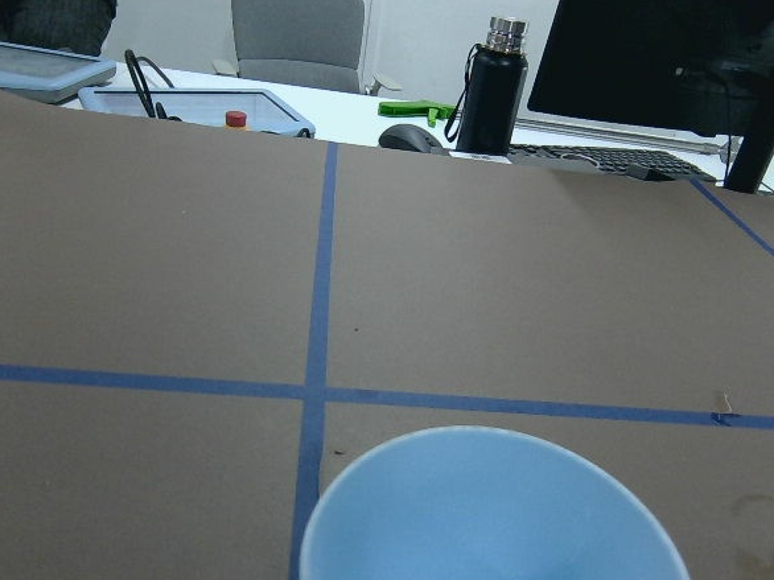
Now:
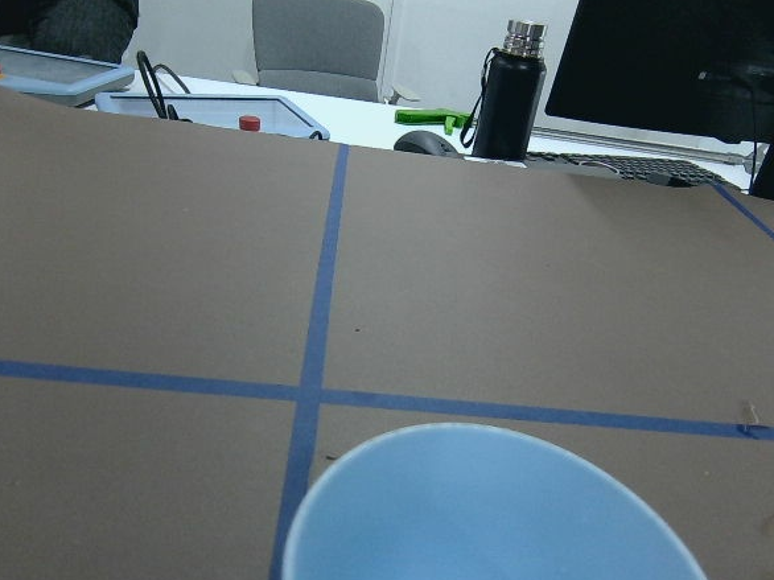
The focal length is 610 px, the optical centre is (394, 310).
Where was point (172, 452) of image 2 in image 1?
[190, 451]
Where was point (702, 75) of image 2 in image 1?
[678, 71]
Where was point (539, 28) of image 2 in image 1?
[521, 25]
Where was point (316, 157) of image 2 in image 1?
[306, 156]
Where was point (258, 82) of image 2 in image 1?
[238, 72]
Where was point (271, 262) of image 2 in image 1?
[269, 263]
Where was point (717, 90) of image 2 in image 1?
[693, 85]
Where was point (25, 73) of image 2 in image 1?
[6, 67]
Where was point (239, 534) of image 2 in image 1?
[258, 525]
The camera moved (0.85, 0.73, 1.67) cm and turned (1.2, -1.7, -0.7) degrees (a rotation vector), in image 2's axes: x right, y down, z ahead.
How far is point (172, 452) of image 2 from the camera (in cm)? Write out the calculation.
In image 1: (190, 451)
Lens distortion: small
Without the rotation = (190, 451) rotated by (-1.2, 1.7, 0.7) degrees = (207, 461)
Parallax in x = 207 − 172 = 35 px
Pixels from centre = 207 − 394 = -187 px
Depth = (focal length × move right − pixels from centre × move ahead) ÷ parallax = (610 × 0.85 − (-187) × 1.67) ÷ 35 = (518.5 − (-312.29)) ÷ 35 = 830.79 ÷ 35 = 23.7 cm
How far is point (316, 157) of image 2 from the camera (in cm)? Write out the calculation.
In image 1: (306, 156)
Lens distortion: small
Without the rotation = (306, 156) rotated by (-1.2, 1.7, 0.7) degrees = (327, 169)
Parallax in y = 169 − 157 = 12 px
Pixels from centre = 169 − 310 = -141 px
Depth = (focal length × move down − pixels from centre × move ahead) ÷ parallax = (610 × 0.73 − (-141) × 1.67) ÷ 12 = (445.3 − (-235.47)) ÷ 12 = 680.77 ÷ 12 = 56.7 cm
